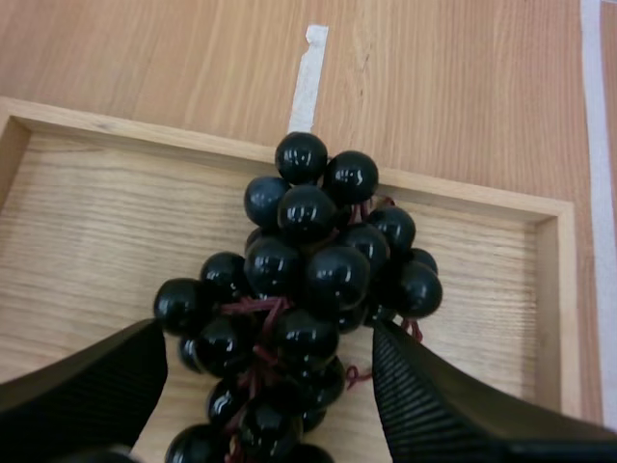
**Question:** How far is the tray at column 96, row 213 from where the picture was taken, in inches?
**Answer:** roughly 6.5 inches

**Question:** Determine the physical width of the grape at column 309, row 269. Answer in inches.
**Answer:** roughly 0.8 inches

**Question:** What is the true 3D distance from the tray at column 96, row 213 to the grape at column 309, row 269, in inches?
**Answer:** roughly 4.3 inches

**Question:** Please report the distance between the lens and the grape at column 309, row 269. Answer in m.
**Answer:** roughly 0.115 metres

